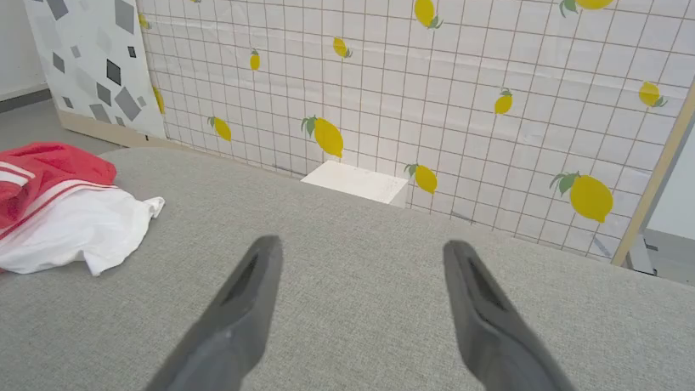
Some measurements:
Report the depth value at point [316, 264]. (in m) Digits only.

0.355

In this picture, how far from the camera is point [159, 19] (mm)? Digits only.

1118

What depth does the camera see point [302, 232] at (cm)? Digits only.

39.9

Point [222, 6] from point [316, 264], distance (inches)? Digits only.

34.4

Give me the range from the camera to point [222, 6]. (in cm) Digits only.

101.1

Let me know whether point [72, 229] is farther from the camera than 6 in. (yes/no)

Yes

